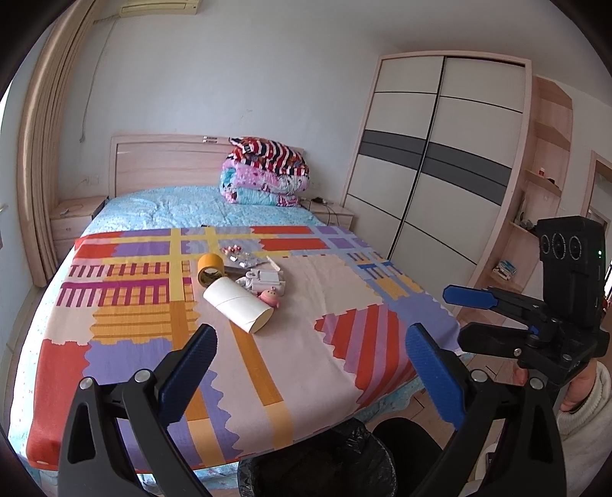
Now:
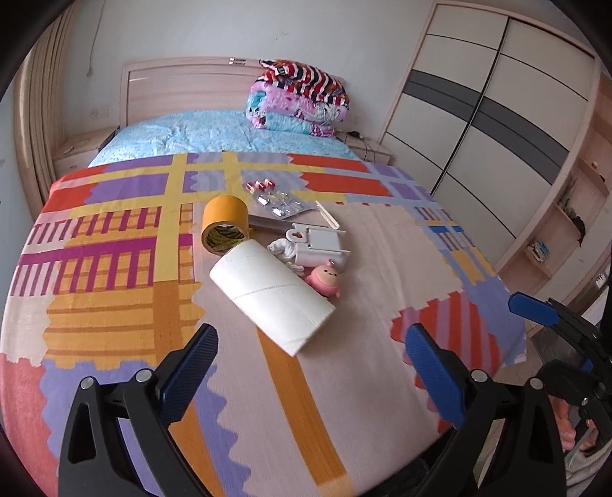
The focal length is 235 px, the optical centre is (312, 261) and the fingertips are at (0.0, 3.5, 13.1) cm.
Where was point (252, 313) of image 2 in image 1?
[226, 312]
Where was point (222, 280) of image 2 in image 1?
[209, 297]
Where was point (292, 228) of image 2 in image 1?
[249, 271]
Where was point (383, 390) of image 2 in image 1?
[308, 356]
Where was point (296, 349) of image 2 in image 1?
[250, 328]
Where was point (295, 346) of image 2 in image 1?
[249, 325]
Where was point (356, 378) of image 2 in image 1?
[289, 349]
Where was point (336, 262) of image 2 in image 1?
[276, 288]
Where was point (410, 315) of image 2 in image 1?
[330, 318]
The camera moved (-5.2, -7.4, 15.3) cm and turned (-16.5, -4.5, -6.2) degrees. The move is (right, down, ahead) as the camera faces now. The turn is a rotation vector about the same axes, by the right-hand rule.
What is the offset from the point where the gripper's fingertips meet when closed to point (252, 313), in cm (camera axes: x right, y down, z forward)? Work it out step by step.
Same point in image 1: (226, 312)
Lens distortion: small
With the camera's turn undone = (226, 312) rotated by (16.5, 4.5, 6.2) degrees = (246, 235)
Shift in y = 235 - 313 = -78 px
Pixels from centre = 235 - 261 = -26 px
Depth = (focal length * move down - pixels from centre * move ahead) / shift = (235 * (-7.4) - (-26) * 15.3) / (-78) = (-1739 - (-397.8)) / (-78) = -1341.2 / (-78) = 17.2 cm
Right of the camera ~ -4.6 cm
Down from the camera ~ 4.0 cm
Offset = (right, down, depth) - fingertips = (-4.6, 4.0, 17.2) - (0.0, 3.5, 13.1) = (-4.6, 0.5, 4.1) cm
Between the fingers? no
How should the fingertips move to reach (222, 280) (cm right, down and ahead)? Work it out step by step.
Same point in image 1: (209, 297)
Lens distortion: small
With the camera's turn undone = (209, 297) rotated by (16.5, 4.5, 6.2) degrees = (230, 219)
Shift in y = 219 - 280 = -61 px
Pixels from centre = 219 - 261 = -42 px
Depth = (focal length * move down - pixels from centre * move ahead) / shift = (235 * (-7.4) - (-42) * 15.3) / (-61) = (-1739 - (-642.6)) / (-61) = -1096.4 / (-61) = 18.0 cm
Right of the camera ~ -7.3 cm
Down from the camera ~ 1.6 cm
Offset = (right, down, depth) - fingertips = (-7.3, 1.6, 18.0) - (0.0, 3.5, 13.1) = (-7.3, -1.9, 4.9) cm
Between the fingers? no
